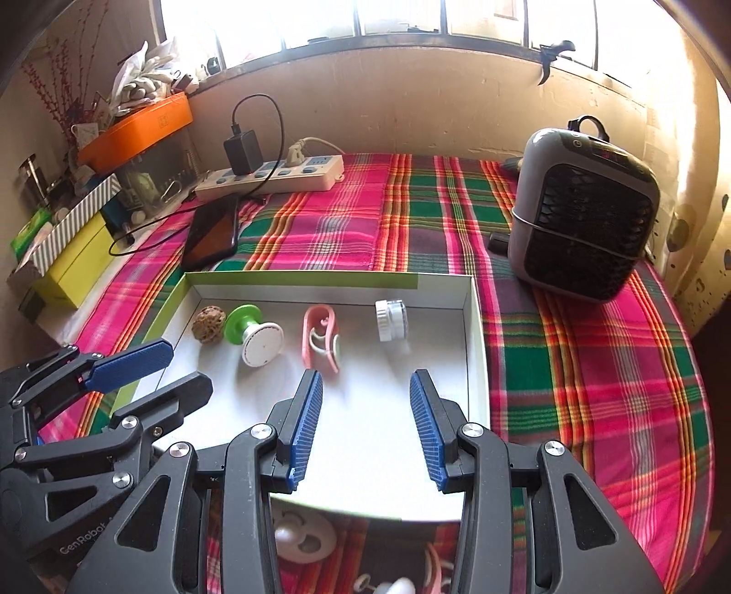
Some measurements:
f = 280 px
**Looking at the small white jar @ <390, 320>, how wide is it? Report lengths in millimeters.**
19 mm

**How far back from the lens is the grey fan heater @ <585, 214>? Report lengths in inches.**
5.5 in

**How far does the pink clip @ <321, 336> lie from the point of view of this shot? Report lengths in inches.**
7.3 in

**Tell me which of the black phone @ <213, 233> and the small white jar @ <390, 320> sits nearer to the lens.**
the small white jar

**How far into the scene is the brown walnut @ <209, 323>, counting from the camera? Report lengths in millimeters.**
189 mm

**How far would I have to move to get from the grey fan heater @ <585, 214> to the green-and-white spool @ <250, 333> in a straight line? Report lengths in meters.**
0.237 m

